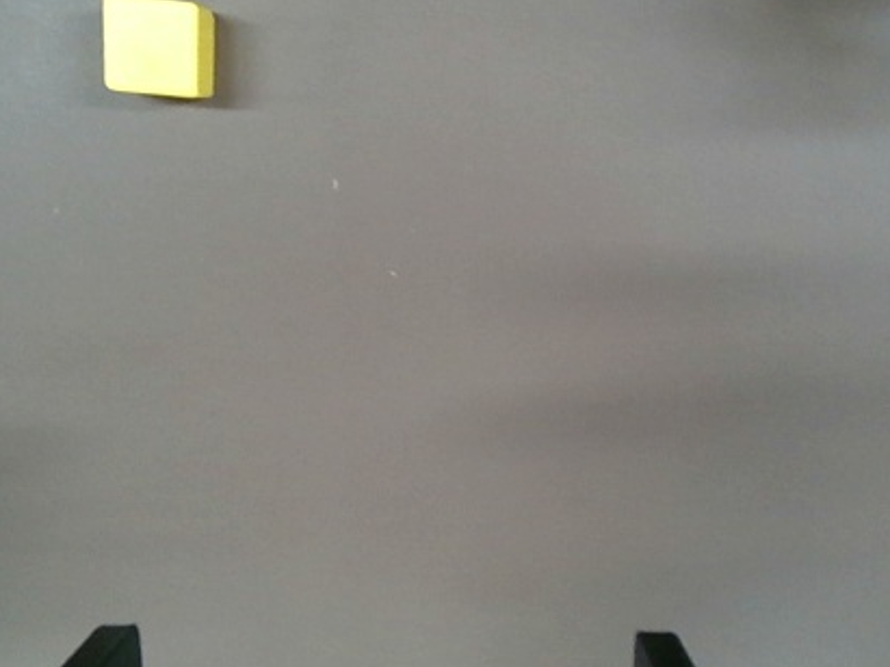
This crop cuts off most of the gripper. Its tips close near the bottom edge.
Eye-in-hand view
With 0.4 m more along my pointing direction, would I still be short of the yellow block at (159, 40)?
no
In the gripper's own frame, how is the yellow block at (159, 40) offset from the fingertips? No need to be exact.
The gripper should go 6 in left, 8 in up and 12 in forward.
